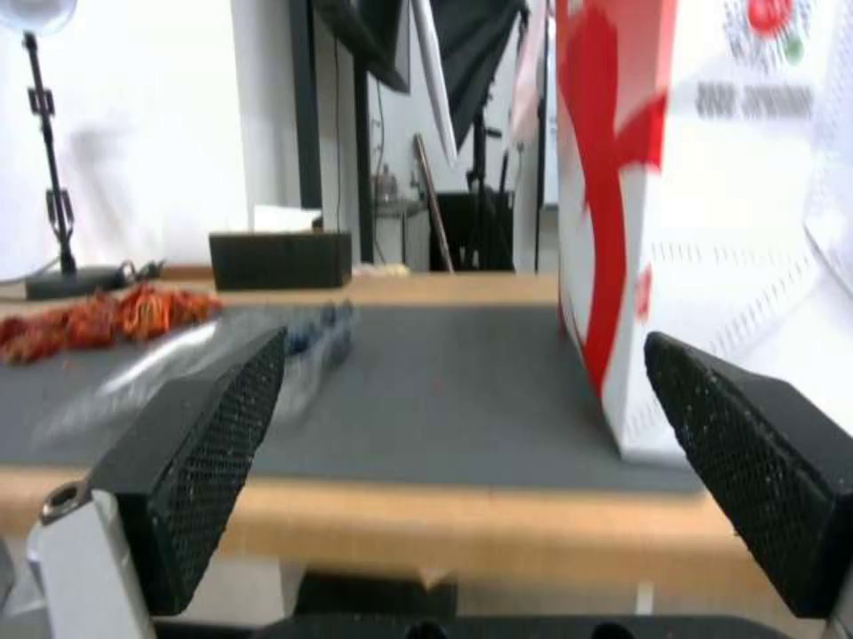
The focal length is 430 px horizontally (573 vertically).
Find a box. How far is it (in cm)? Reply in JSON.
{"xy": [689, 98], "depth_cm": 22.6}
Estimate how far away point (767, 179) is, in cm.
22.8
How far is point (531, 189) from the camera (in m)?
2.69
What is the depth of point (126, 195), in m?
0.90
